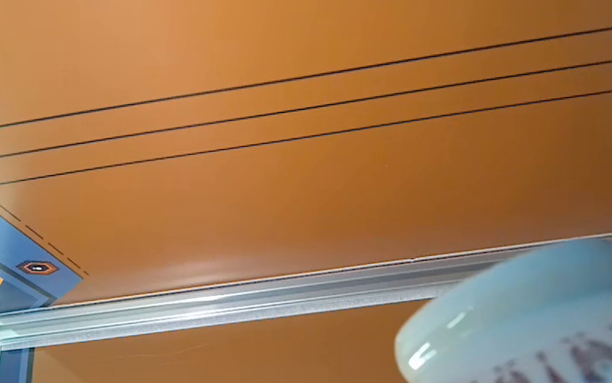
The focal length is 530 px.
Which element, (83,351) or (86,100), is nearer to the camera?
(86,100)

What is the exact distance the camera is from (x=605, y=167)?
0.57m

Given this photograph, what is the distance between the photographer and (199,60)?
363 millimetres

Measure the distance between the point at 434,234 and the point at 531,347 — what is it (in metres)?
0.61

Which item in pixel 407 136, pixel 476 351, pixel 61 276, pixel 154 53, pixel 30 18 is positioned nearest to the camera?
pixel 476 351

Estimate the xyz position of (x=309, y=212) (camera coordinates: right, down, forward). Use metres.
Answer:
(0.002, 0.024, 0.577)

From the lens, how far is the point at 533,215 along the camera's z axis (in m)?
0.66

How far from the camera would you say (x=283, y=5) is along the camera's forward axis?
33.3 cm

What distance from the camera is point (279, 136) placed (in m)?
0.45

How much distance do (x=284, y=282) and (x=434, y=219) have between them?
0.23 meters

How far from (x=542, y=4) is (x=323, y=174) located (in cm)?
22.3

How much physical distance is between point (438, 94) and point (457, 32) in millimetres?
61

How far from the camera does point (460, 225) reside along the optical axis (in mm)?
653

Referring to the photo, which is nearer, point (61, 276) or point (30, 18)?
point (30, 18)

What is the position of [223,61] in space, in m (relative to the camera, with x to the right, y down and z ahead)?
(-0.057, -0.080, 0.366)

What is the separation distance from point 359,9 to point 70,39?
7.10 inches

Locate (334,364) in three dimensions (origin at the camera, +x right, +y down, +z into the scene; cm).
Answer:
(3.8, 22.7, 72.2)

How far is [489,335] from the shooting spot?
0.09m

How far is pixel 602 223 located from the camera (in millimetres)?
701

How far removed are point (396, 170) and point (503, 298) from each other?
0.44 metres

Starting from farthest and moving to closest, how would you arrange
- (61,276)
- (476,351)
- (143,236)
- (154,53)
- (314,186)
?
1. (61,276)
2. (143,236)
3. (314,186)
4. (154,53)
5. (476,351)

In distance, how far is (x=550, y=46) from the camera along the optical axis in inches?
15.65

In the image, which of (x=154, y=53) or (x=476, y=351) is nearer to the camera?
(x=476, y=351)
